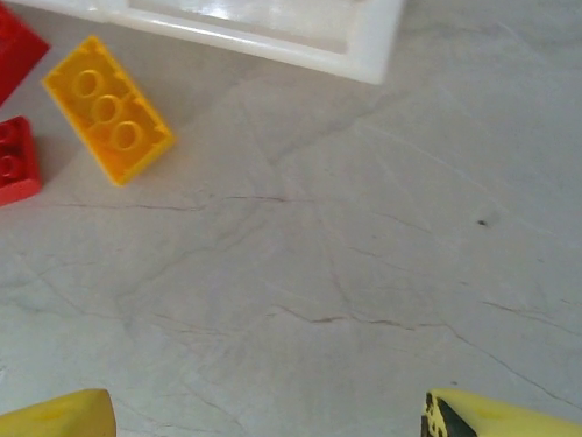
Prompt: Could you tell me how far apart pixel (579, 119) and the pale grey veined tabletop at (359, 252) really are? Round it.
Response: 10 cm

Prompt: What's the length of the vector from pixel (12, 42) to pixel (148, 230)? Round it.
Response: 11 cm

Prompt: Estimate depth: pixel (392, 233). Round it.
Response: 19 cm

